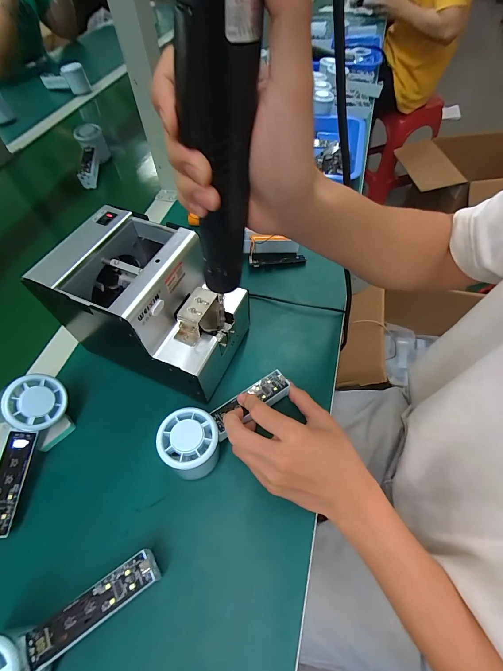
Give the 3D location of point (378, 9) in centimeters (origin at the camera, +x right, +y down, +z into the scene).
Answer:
(51.1, -131.0, 120.8)

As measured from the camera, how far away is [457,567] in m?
0.265

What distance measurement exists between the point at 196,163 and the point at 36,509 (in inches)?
14.42

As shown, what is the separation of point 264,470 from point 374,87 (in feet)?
3.221

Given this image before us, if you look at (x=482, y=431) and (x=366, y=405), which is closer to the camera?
(x=482, y=431)

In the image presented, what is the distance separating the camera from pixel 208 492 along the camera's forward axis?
309 millimetres

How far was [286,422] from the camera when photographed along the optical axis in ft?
0.912

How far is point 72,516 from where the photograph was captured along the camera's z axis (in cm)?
31.0

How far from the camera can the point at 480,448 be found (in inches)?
10.20

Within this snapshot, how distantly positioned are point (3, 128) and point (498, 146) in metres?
1.993

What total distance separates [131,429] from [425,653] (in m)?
0.336

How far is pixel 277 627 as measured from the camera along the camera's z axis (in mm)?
257

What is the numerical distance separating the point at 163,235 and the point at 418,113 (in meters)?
1.715

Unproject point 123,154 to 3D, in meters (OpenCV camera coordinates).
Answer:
(-0.493, -0.699, 1.157)

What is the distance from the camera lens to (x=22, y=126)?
852mm

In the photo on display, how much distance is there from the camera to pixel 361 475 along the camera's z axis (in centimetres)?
28.5

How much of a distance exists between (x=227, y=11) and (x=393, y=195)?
1.771 metres

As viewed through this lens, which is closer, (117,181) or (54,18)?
(117,181)

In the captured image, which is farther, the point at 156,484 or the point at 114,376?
the point at 114,376

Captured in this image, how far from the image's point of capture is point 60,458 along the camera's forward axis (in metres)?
0.337

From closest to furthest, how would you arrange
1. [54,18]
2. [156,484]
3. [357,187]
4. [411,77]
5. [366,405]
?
[156,484] → [366,405] → [357,187] → [54,18] → [411,77]

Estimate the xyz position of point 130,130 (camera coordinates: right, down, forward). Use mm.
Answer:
(-431, -729, 1068)

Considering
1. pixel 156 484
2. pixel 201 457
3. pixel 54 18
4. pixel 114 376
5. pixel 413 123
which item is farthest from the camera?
pixel 413 123
